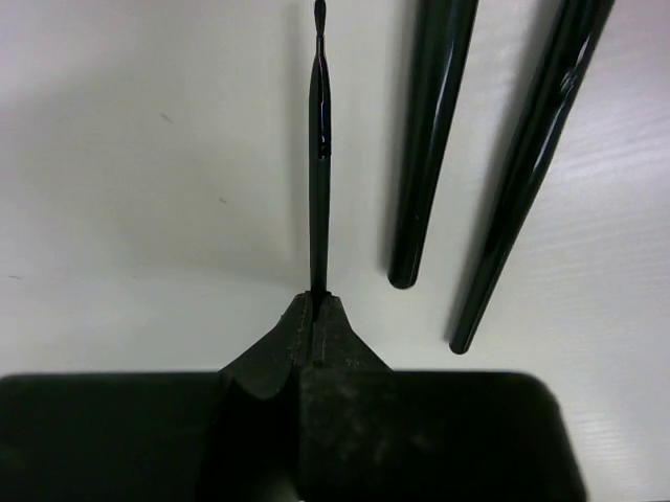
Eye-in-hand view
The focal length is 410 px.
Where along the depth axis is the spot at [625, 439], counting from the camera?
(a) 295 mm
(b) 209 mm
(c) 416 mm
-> b
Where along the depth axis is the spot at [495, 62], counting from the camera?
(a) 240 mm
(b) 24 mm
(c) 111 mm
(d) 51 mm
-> c
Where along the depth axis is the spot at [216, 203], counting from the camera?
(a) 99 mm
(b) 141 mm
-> b
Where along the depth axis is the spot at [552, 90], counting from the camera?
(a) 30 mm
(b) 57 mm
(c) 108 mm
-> c
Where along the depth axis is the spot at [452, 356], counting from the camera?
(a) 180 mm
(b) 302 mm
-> a
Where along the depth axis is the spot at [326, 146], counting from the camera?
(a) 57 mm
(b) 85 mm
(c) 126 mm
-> c
